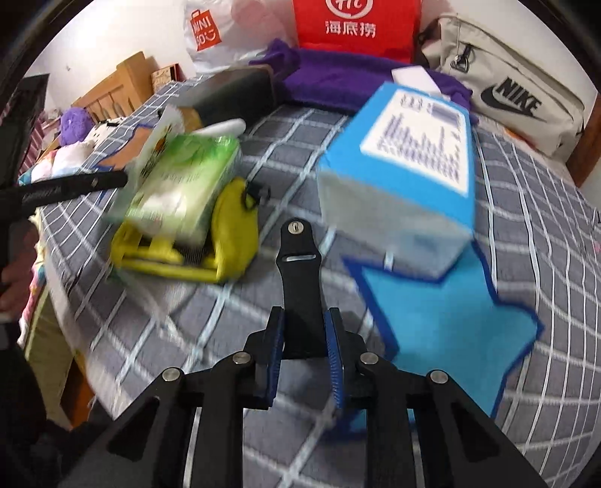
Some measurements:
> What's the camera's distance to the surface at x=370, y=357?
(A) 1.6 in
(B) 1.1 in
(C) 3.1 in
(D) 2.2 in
(C)
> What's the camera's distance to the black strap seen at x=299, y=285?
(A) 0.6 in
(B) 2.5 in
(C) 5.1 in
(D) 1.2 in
(C)
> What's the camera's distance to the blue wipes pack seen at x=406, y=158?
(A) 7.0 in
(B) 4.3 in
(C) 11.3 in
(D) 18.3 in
(B)
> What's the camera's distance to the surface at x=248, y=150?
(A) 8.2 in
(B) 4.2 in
(A)
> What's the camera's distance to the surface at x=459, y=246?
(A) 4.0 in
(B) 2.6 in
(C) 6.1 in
(A)
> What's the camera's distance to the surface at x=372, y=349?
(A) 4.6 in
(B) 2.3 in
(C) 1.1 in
(A)
